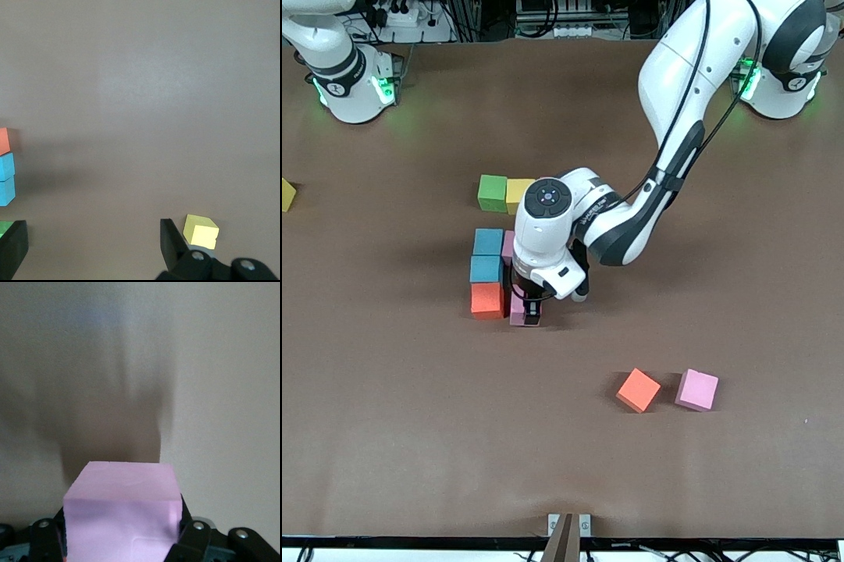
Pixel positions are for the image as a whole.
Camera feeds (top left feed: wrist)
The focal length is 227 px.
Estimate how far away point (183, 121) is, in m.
0.578
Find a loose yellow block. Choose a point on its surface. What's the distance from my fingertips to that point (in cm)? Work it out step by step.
Where the fingertips would meet: pixel (94, 223), depth ~ 16.4 cm
Loose yellow block: pixel (201, 231), depth ~ 56.1 cm
Forward = object depth - fingertip depth = 56.1 - 16.4 = 39.7 cm
Right of the fingertips ~ 24.2 cm
Down from the fingertips ~ 16.6 cm
Distance = sqrt(forward**2 + right**2 + down**2) = sqrt(39.7**2 + 24.2**2 + 16.6**2) = 49.4 cm
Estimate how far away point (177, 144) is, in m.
0.588
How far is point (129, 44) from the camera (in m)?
0.552
